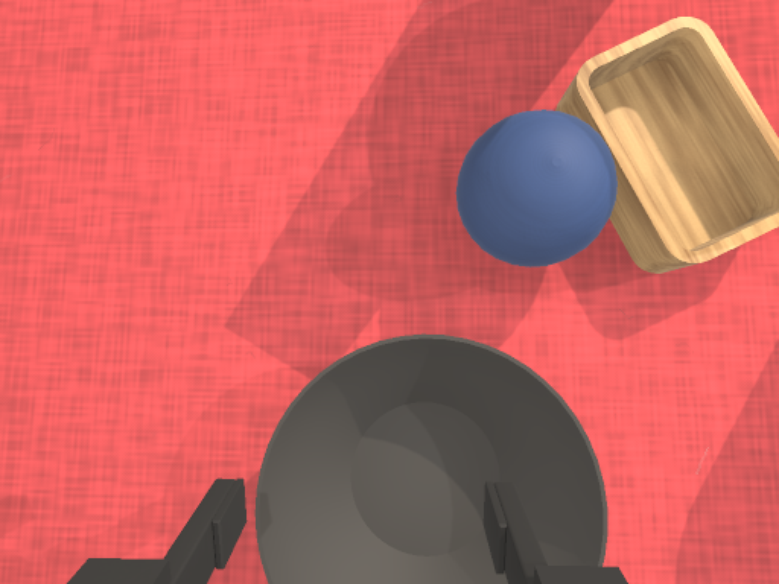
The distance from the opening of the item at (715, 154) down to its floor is 1 inch.
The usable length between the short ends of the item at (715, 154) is 4 inches.
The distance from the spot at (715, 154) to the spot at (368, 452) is 9 inches.
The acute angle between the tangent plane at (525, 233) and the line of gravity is 39 deg.
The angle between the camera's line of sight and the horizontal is 84 deg.
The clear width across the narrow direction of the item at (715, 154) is 2 inches.
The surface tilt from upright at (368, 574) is 40 deg.
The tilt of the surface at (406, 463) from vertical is 90 deg.
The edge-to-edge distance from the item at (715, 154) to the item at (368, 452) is 3 inches.
